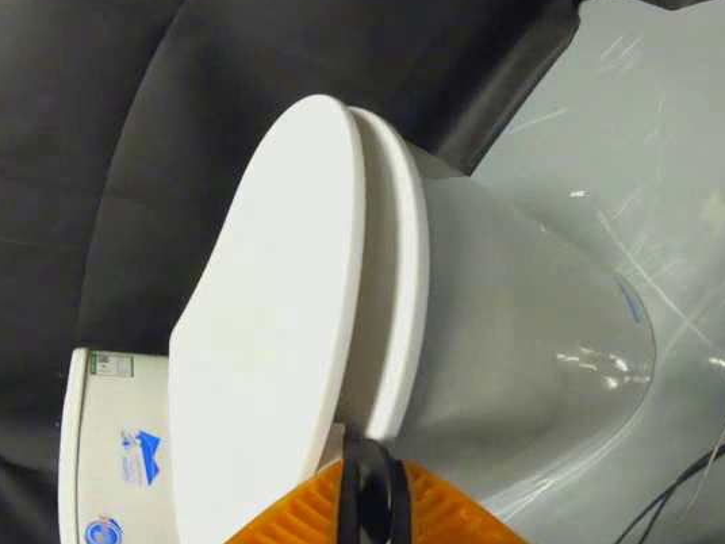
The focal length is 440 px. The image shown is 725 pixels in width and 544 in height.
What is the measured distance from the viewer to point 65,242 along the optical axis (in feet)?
2.12

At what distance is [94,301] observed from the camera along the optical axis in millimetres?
738

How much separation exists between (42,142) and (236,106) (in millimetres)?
337

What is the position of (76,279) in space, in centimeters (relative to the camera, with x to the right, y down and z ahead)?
(-54.1, 1.3, 69.4)

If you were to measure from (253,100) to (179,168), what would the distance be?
7.09 inches

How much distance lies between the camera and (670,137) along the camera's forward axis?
462mm

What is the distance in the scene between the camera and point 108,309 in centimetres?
76.4

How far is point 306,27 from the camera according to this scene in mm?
607

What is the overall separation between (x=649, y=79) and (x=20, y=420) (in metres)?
1.59

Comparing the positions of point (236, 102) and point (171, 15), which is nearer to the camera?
point (171, 15)

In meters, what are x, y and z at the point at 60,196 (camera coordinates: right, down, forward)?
(-0.511, -0.148, 0.594)

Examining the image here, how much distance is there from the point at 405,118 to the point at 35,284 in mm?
808

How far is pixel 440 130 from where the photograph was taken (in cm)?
85.1

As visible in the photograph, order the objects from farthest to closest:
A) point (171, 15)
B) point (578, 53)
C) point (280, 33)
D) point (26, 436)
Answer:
point (26, 436) → point (578, 53) → point (280, 33) → point (171, 15)

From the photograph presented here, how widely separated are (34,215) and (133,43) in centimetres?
36.6

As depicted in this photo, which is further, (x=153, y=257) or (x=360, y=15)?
(x=153, y=257)

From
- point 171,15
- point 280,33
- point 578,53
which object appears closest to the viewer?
point 171,15

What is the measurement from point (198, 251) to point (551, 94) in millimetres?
748

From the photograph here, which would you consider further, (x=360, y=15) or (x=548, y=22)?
(x=548, y=22)

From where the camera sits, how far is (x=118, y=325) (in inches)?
31.37

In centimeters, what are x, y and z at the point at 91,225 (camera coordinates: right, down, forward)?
(-47.6, -9.6, 65.3)

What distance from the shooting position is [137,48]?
51.0 cm

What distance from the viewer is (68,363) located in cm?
78.4
